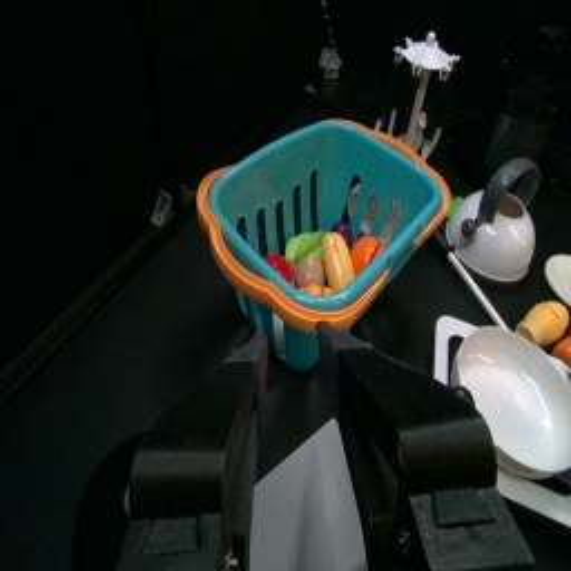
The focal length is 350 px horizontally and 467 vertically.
The camera sees the teal basket at <313, 190> at a depth of 48 centimeters.
The segment joining the spot at pixel <175, 302> and the spot at pixel <161, 369> has a length of 8 centimeters.
The camera is separated from the spot at pixel <297, 246> by 46 centimeters.
